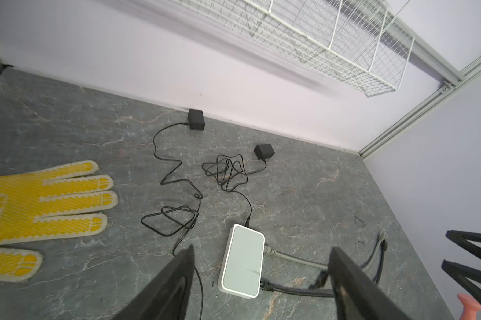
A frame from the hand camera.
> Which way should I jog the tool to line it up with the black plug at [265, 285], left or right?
right
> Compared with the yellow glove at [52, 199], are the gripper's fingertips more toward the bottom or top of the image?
Bottom
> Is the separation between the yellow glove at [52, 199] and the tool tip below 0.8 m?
Yes
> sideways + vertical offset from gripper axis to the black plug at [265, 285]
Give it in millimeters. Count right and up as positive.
(18, -269)
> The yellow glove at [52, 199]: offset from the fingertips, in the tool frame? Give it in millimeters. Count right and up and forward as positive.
(-304, -87, 158)
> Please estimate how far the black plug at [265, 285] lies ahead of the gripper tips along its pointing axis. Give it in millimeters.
142
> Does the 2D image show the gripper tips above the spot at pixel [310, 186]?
No
